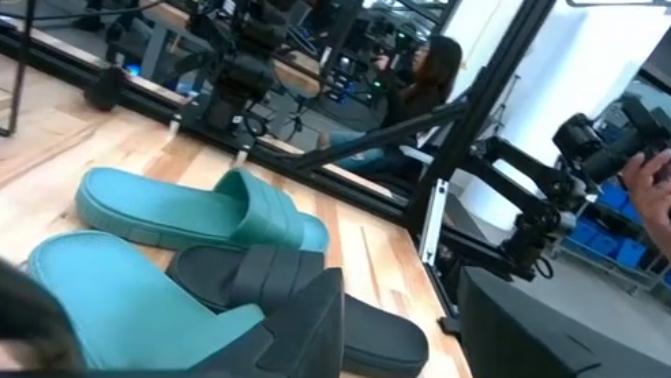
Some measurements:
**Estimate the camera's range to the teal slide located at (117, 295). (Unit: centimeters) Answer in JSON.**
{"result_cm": 31}

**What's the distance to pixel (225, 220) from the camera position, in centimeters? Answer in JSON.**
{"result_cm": 46}

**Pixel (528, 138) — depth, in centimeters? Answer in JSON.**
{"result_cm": 384}

